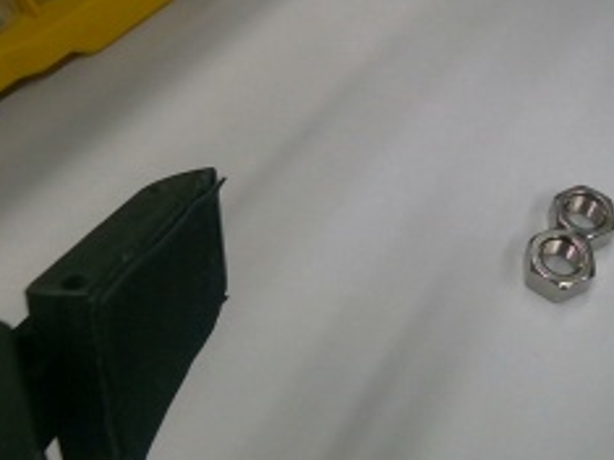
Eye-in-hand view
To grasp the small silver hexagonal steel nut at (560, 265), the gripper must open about 0.9 inches.
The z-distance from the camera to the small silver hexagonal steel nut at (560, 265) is 7.4 inches.
